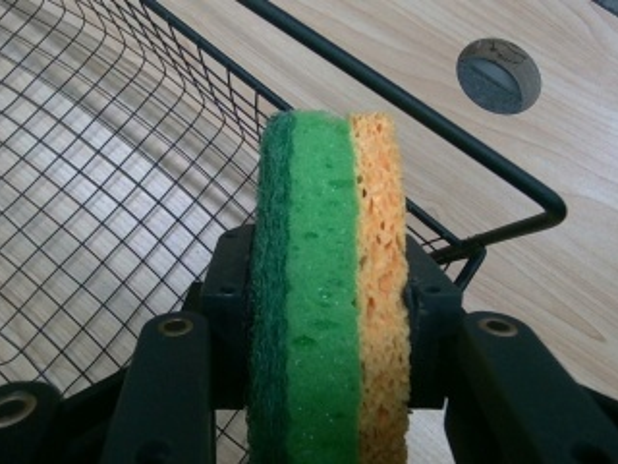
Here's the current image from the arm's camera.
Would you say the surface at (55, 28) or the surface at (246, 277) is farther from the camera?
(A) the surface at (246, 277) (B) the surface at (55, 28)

(B)

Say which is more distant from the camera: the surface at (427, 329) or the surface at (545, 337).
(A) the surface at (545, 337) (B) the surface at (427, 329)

(A)

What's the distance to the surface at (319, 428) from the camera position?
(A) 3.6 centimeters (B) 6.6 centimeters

(B)

